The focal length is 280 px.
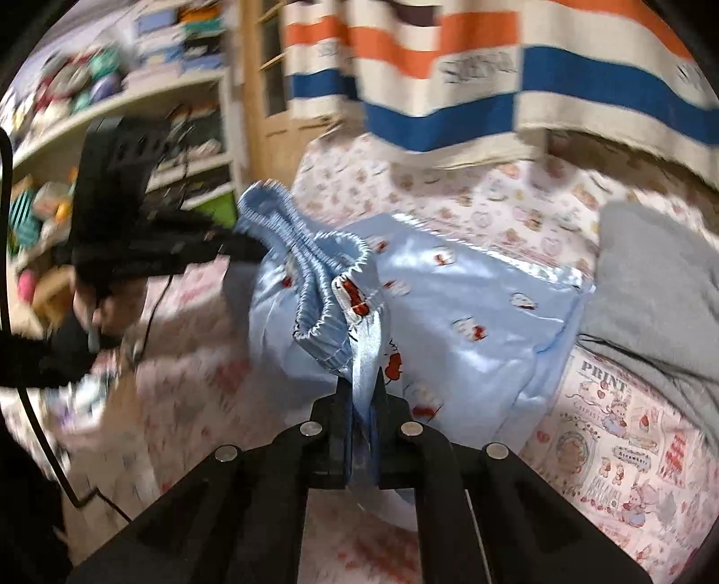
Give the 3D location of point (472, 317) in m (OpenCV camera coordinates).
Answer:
(0.101, 0.014, 0.233)

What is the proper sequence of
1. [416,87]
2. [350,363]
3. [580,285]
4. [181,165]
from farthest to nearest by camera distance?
[181,165], [416,87], [580,285], [350,363]

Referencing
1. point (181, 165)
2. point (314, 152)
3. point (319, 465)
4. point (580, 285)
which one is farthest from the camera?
point (181, 165)

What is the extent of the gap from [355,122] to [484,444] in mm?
687

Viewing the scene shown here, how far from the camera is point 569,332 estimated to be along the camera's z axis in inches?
7.39

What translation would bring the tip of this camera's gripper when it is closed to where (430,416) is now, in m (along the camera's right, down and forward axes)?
(0.044, 0.036, 0.031)

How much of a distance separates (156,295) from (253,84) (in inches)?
49.70

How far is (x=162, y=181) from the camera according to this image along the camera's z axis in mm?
882

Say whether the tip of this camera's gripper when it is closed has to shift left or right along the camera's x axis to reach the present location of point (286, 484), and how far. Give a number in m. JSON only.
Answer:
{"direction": "left", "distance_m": 0.019}

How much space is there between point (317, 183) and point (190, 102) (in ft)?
3.321

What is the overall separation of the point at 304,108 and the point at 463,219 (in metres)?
0.417

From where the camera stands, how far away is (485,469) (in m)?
0.060

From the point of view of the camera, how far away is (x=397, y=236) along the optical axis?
32.4 cm

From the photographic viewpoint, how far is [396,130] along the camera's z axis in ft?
1.223

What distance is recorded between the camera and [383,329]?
10.3 centimetres

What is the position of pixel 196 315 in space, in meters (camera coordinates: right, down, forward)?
(-0.186, 0.015, 0.277)

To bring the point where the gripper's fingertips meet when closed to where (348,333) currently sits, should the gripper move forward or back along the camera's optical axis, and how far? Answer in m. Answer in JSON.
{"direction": "back", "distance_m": 0.022}

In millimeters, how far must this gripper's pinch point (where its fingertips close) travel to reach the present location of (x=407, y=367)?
75

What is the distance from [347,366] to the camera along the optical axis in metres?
0.106

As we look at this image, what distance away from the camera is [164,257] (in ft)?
0.427

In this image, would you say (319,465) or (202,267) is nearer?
(319,465)

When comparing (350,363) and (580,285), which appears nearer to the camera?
(350,363)

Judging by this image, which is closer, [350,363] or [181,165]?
[350,363]

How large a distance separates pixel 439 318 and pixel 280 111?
122.3cm

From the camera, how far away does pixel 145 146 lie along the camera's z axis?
127mm

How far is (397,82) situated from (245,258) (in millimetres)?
378

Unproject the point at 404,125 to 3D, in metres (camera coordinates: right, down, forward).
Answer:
(0.070, -0.275, 0.362)
